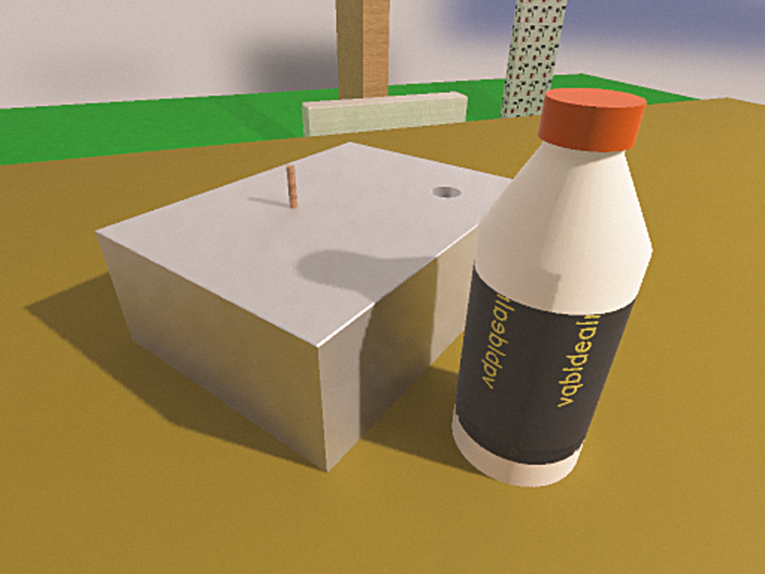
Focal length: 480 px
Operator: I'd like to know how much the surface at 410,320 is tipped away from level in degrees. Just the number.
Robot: 90
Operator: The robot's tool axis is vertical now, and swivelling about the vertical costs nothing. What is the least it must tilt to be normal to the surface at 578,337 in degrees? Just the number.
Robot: 90
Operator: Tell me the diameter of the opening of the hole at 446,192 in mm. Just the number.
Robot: 19
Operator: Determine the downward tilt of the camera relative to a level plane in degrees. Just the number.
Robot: 33
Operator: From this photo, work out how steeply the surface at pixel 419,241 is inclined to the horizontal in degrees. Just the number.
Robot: 0
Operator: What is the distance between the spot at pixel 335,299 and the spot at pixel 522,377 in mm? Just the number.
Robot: 80
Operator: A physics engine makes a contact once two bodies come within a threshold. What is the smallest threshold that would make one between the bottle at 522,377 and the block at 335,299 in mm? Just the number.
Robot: 28
